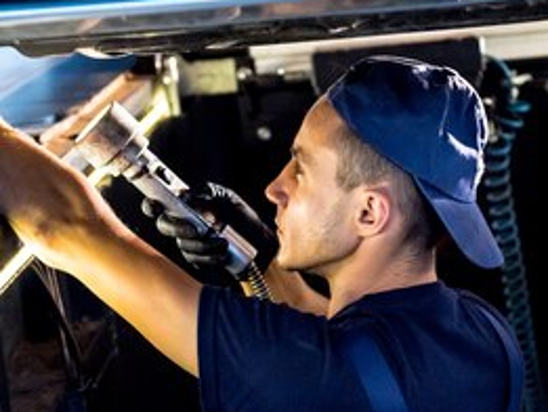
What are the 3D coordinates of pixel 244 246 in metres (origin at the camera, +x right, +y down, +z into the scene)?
(-0.05, 0.07, 2.33)

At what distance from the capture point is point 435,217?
83.2 inches

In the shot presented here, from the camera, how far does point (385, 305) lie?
2024mm

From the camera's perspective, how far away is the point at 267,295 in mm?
2403

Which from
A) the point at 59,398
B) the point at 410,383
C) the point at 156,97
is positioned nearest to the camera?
the point at 410,383

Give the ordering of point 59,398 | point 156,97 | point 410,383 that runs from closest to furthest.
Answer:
point 410,383 < point 59,398 < point 156,97

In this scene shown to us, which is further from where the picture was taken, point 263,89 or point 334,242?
point 263,89

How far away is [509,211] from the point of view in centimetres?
386

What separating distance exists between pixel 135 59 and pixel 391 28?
80.6 inches

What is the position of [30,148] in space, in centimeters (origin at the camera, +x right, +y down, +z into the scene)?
(-38, -9, 226)

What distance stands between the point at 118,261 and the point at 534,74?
2512 millimetres

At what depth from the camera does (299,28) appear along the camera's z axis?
2.00 metres

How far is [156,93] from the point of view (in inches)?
155

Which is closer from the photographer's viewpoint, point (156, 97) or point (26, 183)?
point (26, 183)

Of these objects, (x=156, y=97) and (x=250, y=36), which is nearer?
(x=250, y=36)

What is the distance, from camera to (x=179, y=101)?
4.18 m

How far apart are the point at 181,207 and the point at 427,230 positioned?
0.45 m

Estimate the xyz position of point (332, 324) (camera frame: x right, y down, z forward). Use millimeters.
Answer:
(82, 165, 2013)

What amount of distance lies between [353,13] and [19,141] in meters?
0.64

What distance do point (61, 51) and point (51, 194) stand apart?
0.22m

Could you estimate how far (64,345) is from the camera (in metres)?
2.28

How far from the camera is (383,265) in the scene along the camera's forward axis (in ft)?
6.87

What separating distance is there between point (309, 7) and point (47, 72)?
7.73 feet
